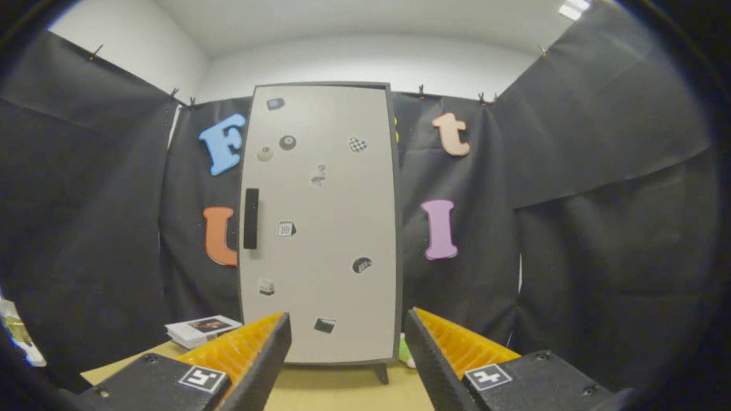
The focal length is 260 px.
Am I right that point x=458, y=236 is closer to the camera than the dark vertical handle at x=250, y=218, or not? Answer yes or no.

No.

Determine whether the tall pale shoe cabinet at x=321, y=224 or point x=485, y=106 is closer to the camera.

The tall pale shoe cabinet at x=321, y=224.

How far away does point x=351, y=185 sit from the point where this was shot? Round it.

23 inches.

